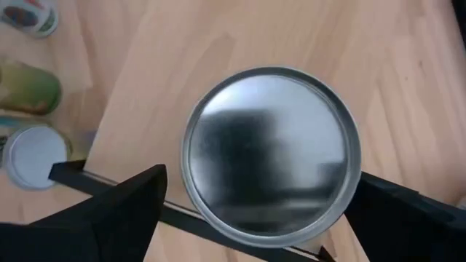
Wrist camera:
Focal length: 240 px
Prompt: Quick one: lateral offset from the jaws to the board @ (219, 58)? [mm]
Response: left 20 mm

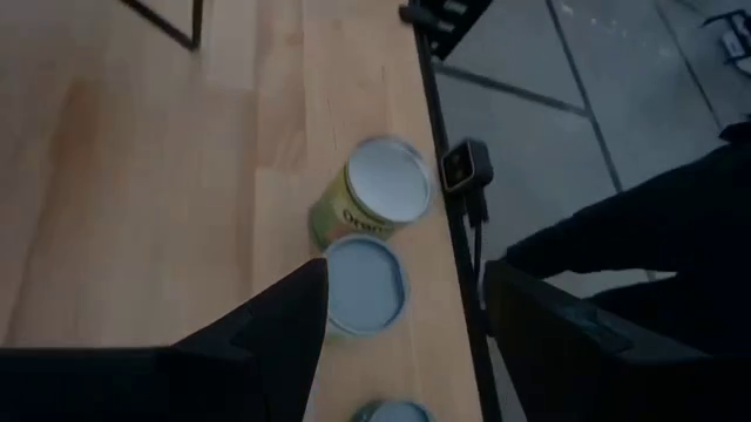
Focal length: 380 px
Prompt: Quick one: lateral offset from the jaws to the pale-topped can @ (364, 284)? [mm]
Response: left 20 mm

